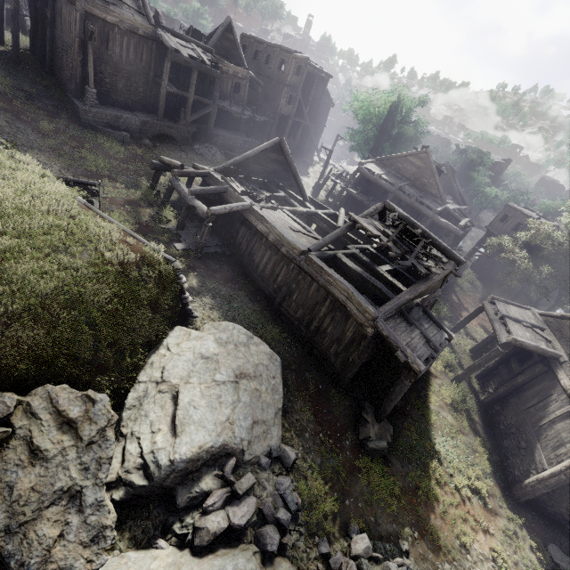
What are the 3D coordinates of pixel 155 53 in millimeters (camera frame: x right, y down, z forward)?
(-10174, -18145, 22375)

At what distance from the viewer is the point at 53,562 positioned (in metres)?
5.06

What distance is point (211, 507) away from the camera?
23.4 ft

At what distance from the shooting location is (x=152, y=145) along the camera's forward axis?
75.5ft

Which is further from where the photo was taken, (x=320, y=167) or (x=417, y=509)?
(x=320, y=167)

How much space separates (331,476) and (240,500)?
3571mm

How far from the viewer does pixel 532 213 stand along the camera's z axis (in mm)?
27422

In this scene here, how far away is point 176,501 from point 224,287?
9.29 m

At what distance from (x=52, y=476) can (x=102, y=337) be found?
3.35 m

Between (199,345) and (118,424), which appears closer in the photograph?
(118,424)

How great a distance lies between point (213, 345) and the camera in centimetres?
1036

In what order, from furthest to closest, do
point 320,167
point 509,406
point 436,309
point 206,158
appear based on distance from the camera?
point 320,167, point 206,158, point 436,309, point 509,406

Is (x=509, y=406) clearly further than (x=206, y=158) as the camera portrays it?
No

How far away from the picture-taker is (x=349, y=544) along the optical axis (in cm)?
824

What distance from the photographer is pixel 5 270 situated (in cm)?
699

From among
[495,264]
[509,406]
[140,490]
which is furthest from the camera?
[495,264]

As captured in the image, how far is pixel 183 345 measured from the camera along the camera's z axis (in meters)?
10.2

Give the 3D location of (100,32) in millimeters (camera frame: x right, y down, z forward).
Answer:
(-12786, -17470, 19719)

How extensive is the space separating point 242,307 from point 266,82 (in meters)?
30.4

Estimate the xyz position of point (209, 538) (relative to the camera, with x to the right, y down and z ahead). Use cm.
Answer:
(-176, 594, 668)

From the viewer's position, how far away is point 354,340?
12.2 m

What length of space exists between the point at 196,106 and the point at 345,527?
32.0 metres

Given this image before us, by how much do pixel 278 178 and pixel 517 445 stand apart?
21461 mm
